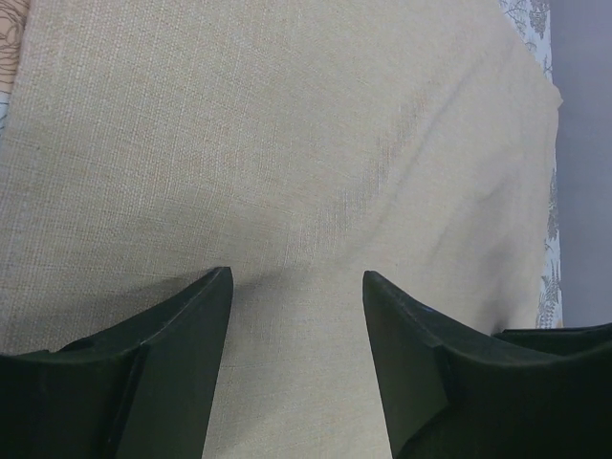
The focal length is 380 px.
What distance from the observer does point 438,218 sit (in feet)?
0.855

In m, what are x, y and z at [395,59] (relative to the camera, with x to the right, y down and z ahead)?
(0.058, -0.104, 0.224)

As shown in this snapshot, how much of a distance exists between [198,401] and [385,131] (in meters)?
0.175

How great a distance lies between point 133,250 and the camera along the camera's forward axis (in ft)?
0.429

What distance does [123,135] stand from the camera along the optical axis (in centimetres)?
12.7

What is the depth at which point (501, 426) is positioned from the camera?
0.055 metres

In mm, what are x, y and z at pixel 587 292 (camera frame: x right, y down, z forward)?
(396, 81, 508)

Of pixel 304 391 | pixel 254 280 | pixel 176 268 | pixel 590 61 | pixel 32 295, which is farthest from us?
pixel 590 61

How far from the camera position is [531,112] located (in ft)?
1.230

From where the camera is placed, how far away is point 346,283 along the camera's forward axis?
203 mm

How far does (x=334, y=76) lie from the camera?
19.2 cm

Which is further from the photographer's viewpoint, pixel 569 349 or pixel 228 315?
pixel 569 349

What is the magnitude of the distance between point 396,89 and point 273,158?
0.105m

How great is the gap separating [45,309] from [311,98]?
14.0 centimetres

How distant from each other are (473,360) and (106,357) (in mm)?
60

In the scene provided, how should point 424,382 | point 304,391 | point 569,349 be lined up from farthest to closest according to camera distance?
point 569,349
point 304,391
point 424,382

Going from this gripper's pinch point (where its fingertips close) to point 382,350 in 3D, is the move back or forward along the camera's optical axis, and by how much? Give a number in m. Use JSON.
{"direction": "back", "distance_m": 0.033}

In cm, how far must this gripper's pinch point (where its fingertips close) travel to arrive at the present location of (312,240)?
3.9

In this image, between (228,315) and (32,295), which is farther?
(228,315)

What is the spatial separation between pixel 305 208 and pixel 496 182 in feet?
0.739

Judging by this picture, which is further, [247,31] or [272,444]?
[272,444]

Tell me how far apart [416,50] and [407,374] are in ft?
0.705

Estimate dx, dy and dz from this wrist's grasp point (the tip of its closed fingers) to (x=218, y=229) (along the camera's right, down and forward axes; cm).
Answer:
(-3.1, -1.9, 0.2)

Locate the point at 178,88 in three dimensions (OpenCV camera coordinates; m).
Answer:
(-0.045, -0.054, 0.138)

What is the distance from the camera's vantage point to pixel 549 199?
43.6cm

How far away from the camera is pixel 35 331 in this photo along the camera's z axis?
0.114 m

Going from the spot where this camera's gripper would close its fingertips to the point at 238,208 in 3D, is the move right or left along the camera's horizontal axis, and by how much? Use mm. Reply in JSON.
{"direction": "left", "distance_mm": 24}
